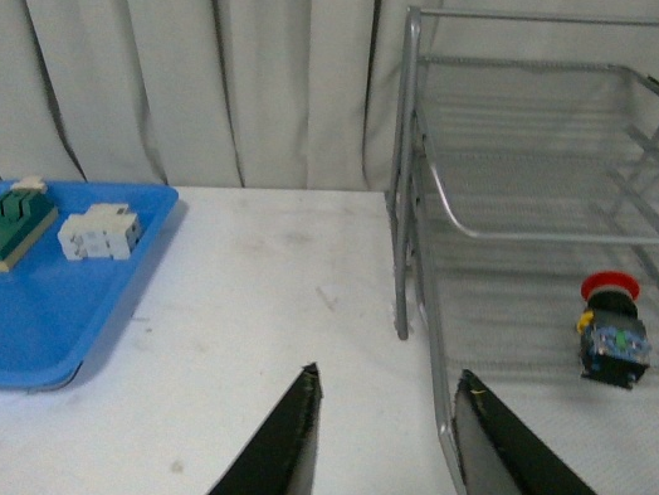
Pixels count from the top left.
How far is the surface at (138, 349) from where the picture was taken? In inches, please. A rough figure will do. It's about 19 in away.
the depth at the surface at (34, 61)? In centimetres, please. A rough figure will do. Close to 59 cm.
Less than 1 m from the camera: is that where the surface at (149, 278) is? Yes
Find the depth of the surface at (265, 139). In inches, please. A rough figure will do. I'd say 25 in.
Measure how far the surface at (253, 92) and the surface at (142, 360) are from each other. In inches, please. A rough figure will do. They're about 13 in apart.
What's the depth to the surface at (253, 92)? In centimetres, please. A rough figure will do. Its depth is about 59 cm.
